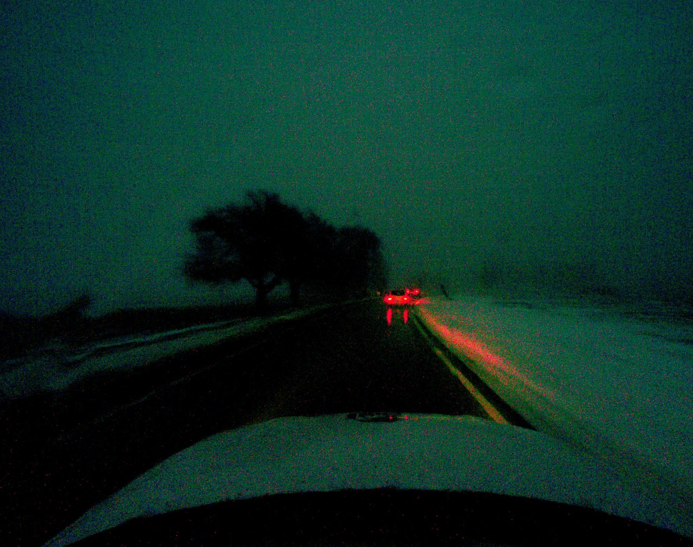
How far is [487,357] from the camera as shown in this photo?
22.0 feet

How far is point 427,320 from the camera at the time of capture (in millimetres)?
15152

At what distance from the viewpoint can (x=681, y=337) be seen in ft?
30.4

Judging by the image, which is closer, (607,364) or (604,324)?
(607,364)

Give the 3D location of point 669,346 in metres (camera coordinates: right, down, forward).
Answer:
(8.11, 1.81, 7.80)

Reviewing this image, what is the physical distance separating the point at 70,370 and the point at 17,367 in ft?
7.20

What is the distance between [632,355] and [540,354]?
2020mm

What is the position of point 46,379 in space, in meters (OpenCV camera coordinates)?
(-4.83, 1.72, 5.79)

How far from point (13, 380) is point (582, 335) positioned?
13961mm

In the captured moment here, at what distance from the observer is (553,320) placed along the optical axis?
14.6m

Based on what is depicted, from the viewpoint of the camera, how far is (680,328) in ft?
36.3

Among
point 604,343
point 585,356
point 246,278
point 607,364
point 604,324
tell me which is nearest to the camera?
point 607,364

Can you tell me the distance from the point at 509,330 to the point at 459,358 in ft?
18.5

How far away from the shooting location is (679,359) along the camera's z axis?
21.8ft

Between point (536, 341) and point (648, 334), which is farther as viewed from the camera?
point (648, 334)

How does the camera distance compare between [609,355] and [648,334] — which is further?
[648,334]

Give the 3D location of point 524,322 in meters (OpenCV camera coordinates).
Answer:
(7.84, 2.11, 14.07)

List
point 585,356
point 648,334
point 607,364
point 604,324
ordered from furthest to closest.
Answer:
point 604,324 → point 648,334 → point 585,356 → point 607,364

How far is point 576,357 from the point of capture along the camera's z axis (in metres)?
6.75

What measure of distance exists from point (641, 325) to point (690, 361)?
23.6 ft

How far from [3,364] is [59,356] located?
1.18 meters

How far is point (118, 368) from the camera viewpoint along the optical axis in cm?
663

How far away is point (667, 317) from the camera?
46.1ft
